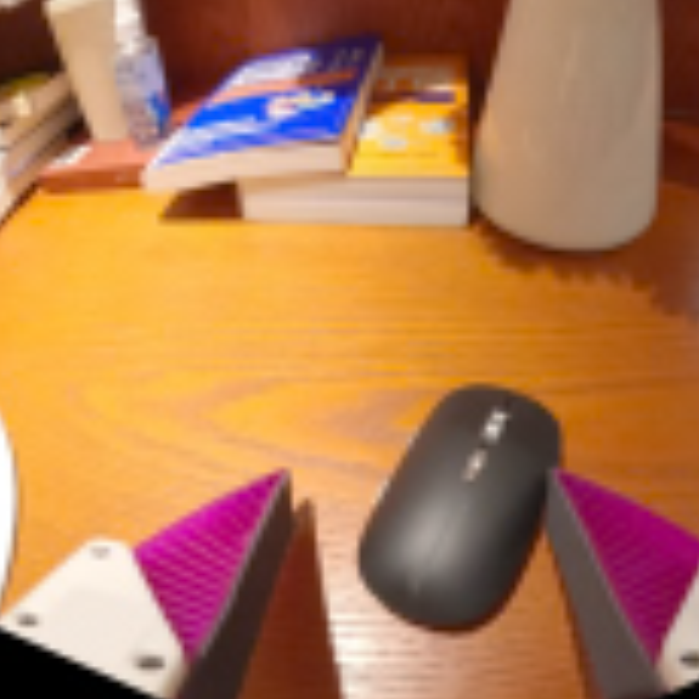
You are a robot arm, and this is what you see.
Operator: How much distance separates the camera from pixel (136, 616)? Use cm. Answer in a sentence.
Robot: Looking through the camera, pixel (136, 616) is about 8.6 cm away.
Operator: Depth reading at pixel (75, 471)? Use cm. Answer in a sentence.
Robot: The distance from the camera to pixel (75, 471) comes out to 23.8 cm.
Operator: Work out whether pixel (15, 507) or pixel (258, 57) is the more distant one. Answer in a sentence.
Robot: Of pixel (15, 507) and pixel (258, 57), the more distant from the viewpoint is pixel (258, 57).
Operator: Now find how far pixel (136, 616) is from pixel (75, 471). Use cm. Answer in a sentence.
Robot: The direct distance between pixel (75, 471) and pixel (136, 616) works out to 18.0 cm.
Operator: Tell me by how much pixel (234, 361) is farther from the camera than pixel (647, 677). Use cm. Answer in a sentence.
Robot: Along the depth axis, pixel (234, 361) lies beyond pixel (647, 677) by 21.1 cm.
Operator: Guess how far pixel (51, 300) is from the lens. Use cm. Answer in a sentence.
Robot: Pixel (51, 300) lies at roughly 32.5 cm from the camera.
